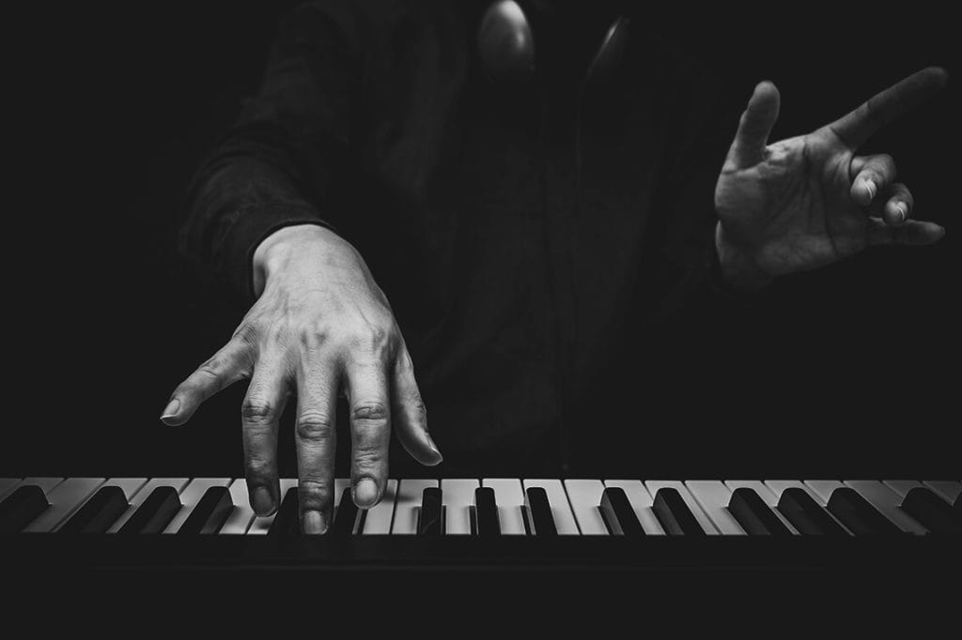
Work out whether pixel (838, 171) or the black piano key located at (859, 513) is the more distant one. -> Pixel (838, 171) is deeper.
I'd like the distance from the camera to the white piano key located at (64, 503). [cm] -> About 51 cm from the camera.
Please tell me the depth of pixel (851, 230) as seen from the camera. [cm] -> That's 71 cm.
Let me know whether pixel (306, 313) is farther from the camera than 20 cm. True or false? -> True
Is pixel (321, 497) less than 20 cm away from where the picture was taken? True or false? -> False
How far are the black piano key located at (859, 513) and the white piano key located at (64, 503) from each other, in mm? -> Straight line: 425 mm.
